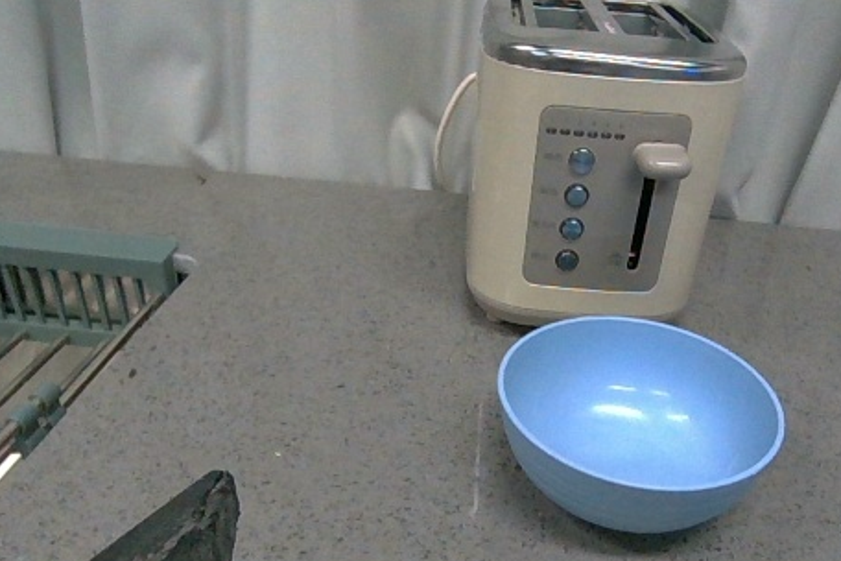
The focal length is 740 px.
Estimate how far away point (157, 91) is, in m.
0.70
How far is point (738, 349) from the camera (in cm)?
50.9
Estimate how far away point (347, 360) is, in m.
0.47
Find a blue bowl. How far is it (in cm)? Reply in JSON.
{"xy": [644, 427], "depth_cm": 41.2}
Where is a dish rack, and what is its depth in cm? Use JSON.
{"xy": [17, 310], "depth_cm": 61.2}
